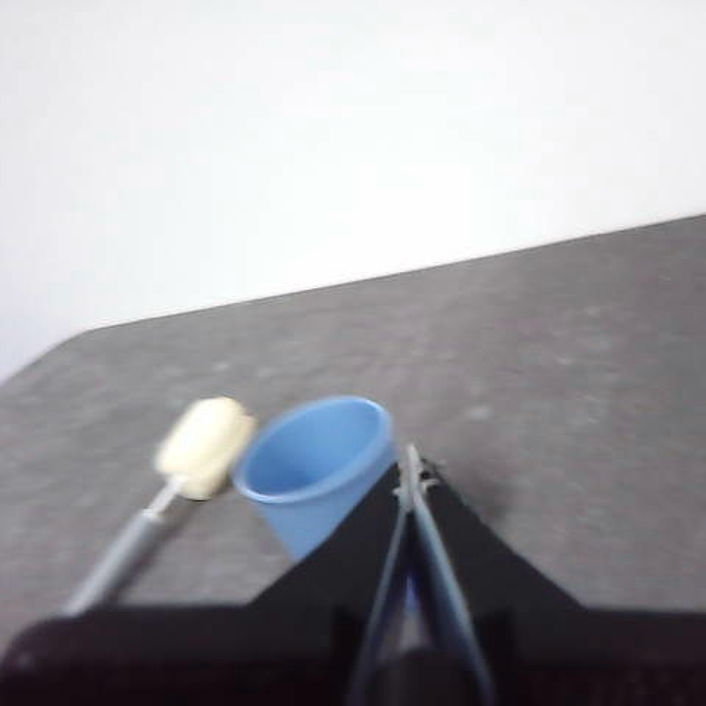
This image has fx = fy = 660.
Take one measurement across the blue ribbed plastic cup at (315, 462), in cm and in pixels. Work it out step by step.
Physical size ≈ 8.3 cm
Endpoints: (262, 515), (375, 403)
Apparent size = √((375 - 262)² + (515 - 403)²) = 159 px
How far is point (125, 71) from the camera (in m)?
0.793
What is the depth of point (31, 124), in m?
0.869
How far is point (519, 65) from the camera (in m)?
0.671
